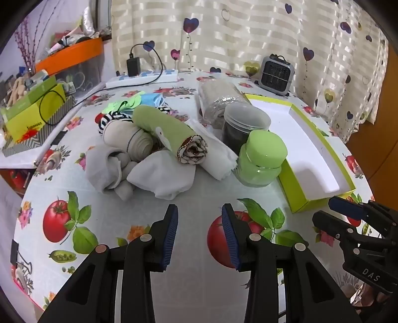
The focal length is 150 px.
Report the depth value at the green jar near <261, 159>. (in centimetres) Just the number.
15.5
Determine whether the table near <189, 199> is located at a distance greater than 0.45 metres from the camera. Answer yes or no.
No
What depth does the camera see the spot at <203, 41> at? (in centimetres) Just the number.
41.8
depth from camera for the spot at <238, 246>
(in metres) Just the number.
0.071
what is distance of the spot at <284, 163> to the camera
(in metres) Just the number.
0.186
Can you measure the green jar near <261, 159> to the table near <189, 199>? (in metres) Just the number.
0.094
